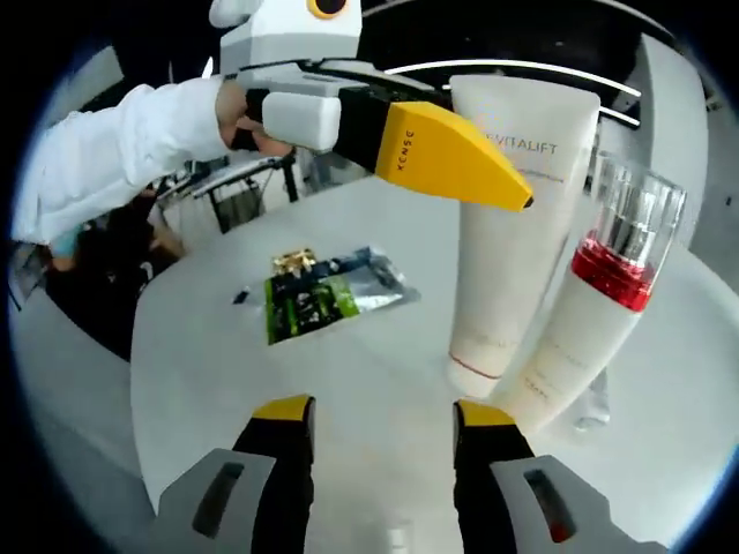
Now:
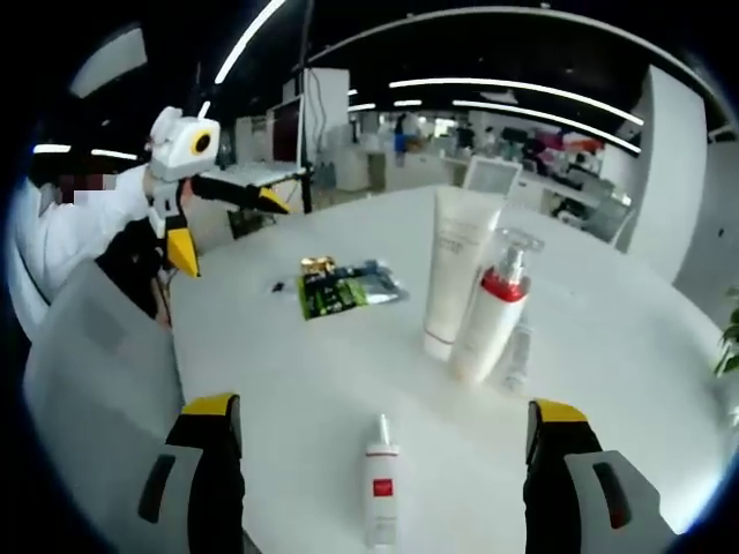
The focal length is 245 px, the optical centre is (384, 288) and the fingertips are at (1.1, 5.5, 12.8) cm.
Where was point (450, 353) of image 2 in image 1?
[494, 391]
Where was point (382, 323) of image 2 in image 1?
[382, 342]
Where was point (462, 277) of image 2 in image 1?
[529, 251]
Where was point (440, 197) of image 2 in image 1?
[474, 95]
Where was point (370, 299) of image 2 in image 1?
[361, 305]
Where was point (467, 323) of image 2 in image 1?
[533, 341]
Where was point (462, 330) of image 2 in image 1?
[522, 353]
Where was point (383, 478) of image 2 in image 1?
out of view
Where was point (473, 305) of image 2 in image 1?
[551, 308]
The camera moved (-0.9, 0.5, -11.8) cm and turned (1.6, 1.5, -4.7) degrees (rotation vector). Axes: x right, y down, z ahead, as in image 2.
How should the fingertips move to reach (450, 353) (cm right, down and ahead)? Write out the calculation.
Same point in image 1: (494, 391)
Lens distortion: too large to triangulate
Depth by eye ≈ 26.2 cm
Right of the camera ≈ 7.5 cm
Down from the camera ≈ 7.3 cm
From the fingertips = (right, down, depth) - fingertips = (7.5, 7.3, 26.2) - (1.1, 5.5, 12.8) = (6.4, 1.8, 13.4) cm
Between the fingers? no
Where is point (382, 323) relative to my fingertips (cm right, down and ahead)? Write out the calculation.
Same point in image 1: (382, 342)
Lens distortion: small
With the camera's turn undone = (382, 342) rotated by (-1.6, -1.5, 4.7) degrees = (371, 349)
Disparity in y = 349 - 323 = 26 px
Pixels from centre = 349 - 288 = 61 px
Depth = (focal length × move down - pixels from centre × move ahead) / disparity = (245 × 0.5 - 61 × (-11.8)) / 26 = (122.5 - (-719.8)) / 26 = 842.3 / 26 = 32.4 cm
Right of the camera = (x - centre x) × depth / focal length = (382 - 384) × 32.4 / 245 = -0.3 cm
Down from the camera = (y - centre y) × depth / focal length = (323 - 288) × 32.4 / 245 = 4.6 cm
From the fingertips = (right, down, depth) - fingertips = (-0.3, 4.6, 32.4) - (1.1, 5.5, 12.8) = (-1.4, -0.9, 19.6) cm
Between the fingers? no
